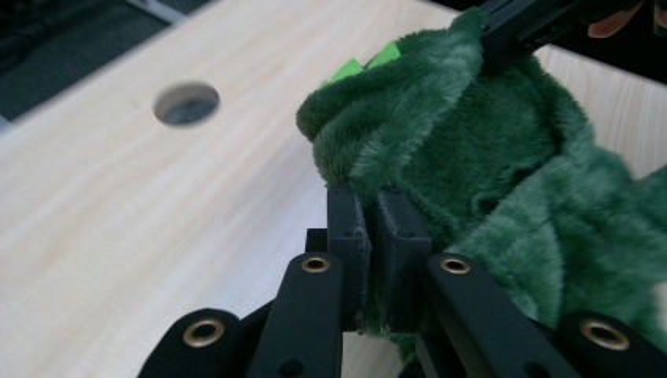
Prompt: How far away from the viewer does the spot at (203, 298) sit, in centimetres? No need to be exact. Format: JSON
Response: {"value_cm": 19}

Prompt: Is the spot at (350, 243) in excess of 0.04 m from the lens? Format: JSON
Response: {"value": true}

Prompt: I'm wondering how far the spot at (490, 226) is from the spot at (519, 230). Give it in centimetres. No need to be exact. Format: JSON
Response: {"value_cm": 1}

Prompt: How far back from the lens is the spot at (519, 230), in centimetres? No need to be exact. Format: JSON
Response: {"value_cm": 12}

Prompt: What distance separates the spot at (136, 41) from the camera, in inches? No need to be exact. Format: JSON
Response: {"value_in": 52}

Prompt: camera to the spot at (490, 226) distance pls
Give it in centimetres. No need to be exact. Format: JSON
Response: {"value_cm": 12}

